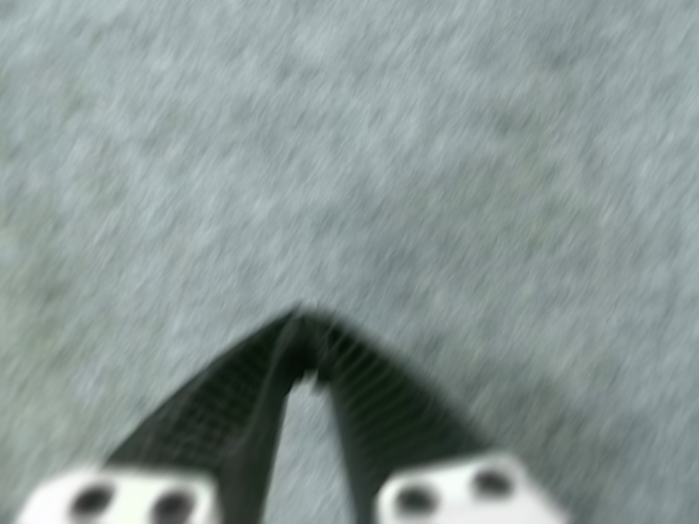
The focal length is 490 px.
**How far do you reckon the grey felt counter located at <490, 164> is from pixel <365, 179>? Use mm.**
Roughly 42 mm.

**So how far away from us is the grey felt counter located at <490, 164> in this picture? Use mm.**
Maybe 164 mm.

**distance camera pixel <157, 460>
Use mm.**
83 mm, roughly.

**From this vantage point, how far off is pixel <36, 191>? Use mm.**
Close to 166 mm.

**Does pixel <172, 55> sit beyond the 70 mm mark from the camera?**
yes

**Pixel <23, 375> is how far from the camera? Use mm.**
I'd say 161 mm.

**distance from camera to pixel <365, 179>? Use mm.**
Estimated at 163 mm.

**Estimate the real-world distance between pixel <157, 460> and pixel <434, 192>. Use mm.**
Roughly 115 mm.

